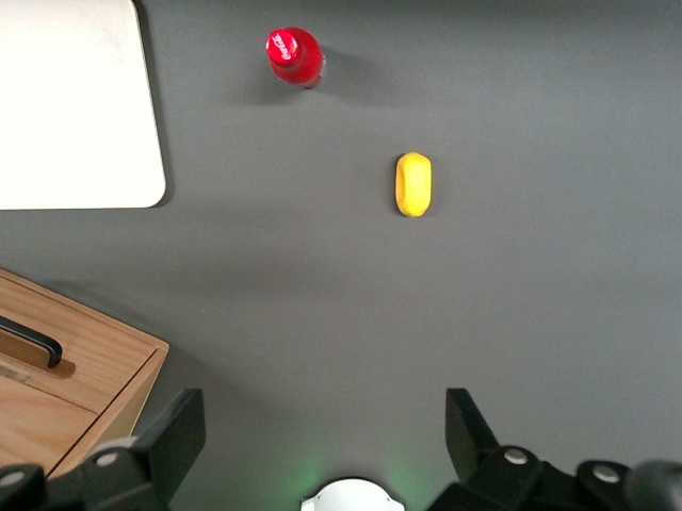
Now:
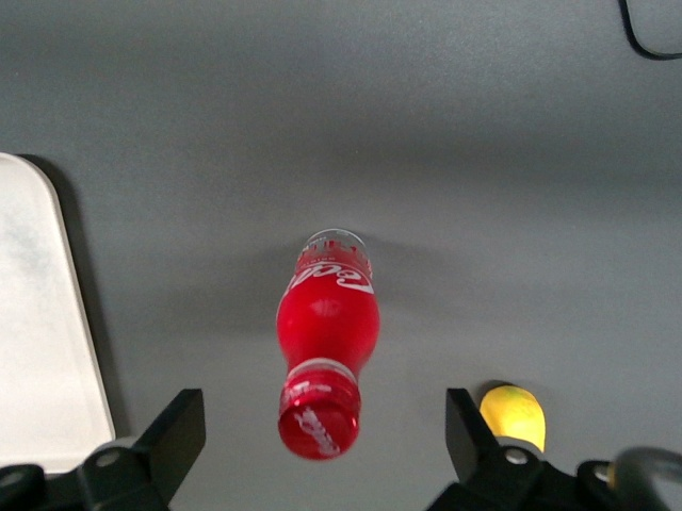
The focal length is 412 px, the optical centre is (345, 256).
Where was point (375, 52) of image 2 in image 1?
out of view
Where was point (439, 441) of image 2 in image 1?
[371, 197]
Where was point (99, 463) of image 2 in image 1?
on the gripper
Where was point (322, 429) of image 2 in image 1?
[283, 44]
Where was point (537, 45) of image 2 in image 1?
out of view
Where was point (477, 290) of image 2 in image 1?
[393, 88]
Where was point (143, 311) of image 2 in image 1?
[186, 96]
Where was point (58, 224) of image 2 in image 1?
[136, 31]
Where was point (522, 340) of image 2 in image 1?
[421, 124]
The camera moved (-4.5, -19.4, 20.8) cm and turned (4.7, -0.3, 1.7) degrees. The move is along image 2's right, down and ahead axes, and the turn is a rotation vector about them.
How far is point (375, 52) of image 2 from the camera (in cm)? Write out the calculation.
Match in image 1: out of view, so can't triangulate
Estimated depth ≈ 26.7 cm
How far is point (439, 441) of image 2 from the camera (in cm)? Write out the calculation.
Match in image 1: (371, 197)
Lens distortion: small
Without the rotation = (371, 197) rotated by (-4.7, 0.3, -1.7) degrees = (372, 230)
Shift in y = 230 − 441 = -211 px
Pixels from centre = 230 − 256 = -26 px
Depth = (focal length × move down − pixels from centre × move ahead) / shift = (412 × (-19.4) − (-26) × 20.8) / (-211) = (-7992.8 − (-540.8)) / (-211) = -7452 / (-211) = 35.3 cm
